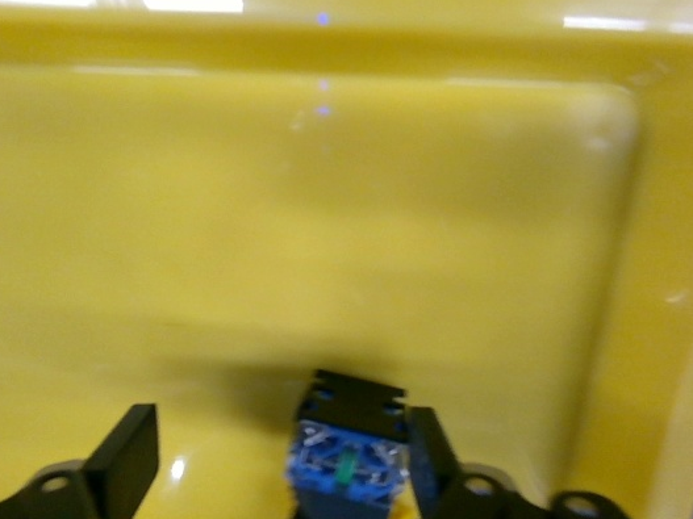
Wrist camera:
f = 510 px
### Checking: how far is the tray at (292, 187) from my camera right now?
0.159 m.

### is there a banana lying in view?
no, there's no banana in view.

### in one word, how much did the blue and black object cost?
unknown

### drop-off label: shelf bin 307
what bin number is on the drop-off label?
shelf bin 307

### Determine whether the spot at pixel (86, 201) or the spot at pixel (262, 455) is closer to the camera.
The spot at pixel (86, 201).

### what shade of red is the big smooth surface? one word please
yellow

